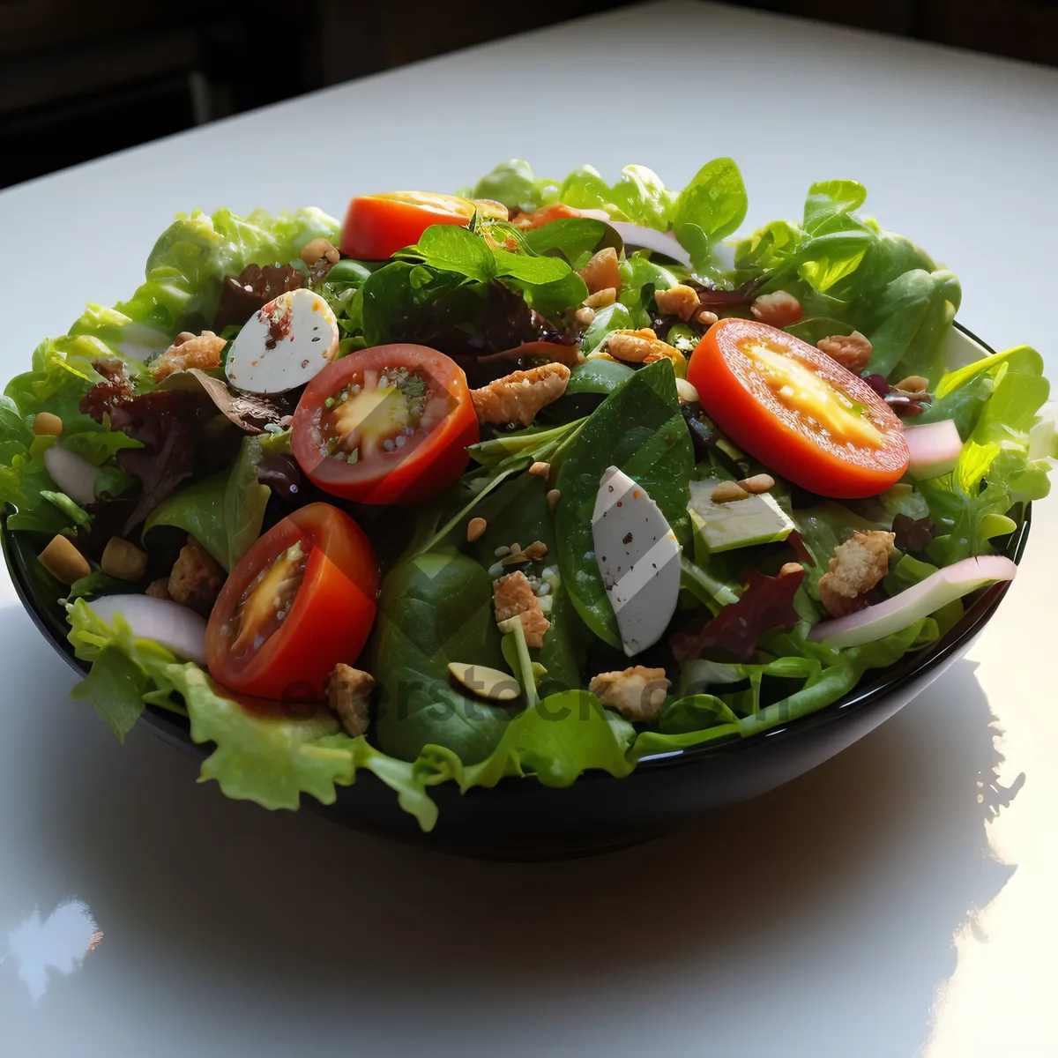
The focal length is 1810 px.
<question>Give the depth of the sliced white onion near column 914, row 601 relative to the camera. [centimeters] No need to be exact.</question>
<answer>about 30 cm</answer>
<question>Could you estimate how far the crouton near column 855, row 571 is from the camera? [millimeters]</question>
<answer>about 311 mm</answer>
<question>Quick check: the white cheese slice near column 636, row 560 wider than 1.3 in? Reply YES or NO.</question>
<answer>NO</answer>
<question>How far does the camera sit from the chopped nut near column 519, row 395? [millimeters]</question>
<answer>about 326 mm</answer>
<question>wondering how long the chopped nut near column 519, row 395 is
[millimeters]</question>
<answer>about 18 mm</answer>
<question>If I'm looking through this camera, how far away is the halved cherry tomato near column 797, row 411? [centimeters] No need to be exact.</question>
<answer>about 33 cm</answer>
